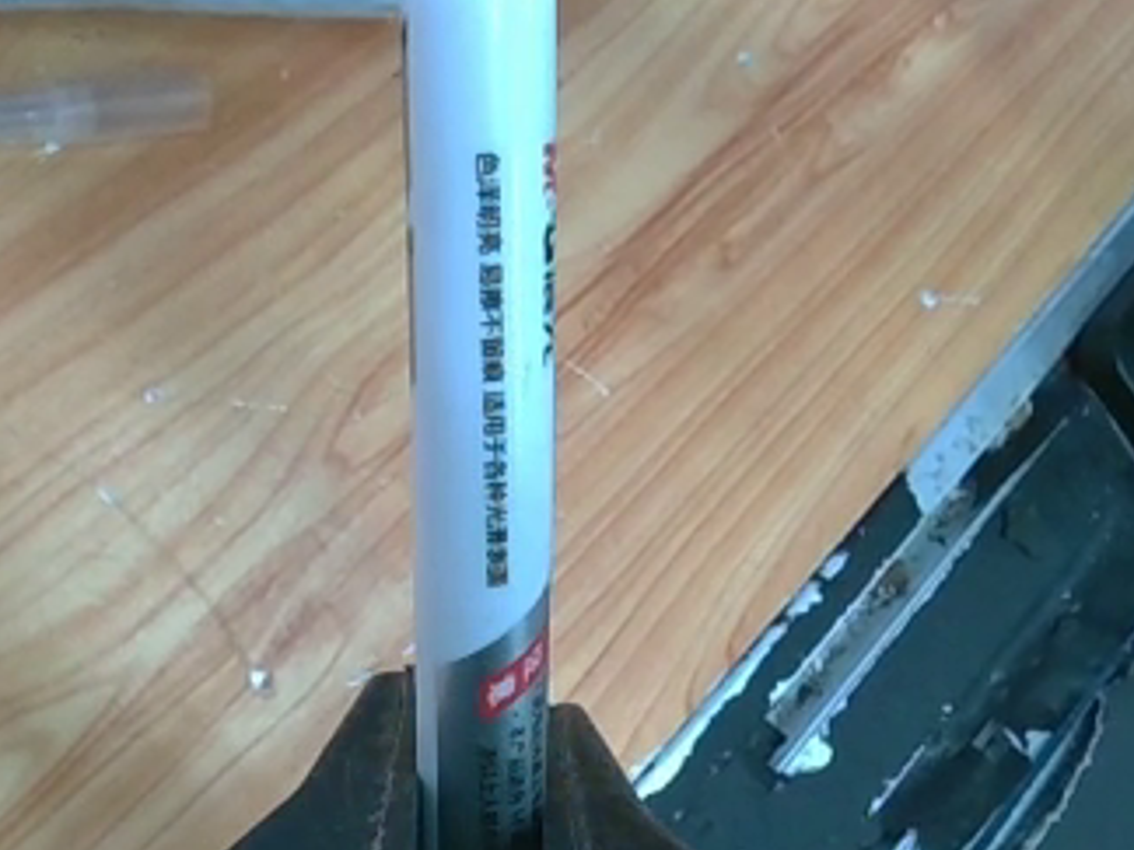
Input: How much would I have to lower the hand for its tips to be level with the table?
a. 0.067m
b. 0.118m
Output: a.
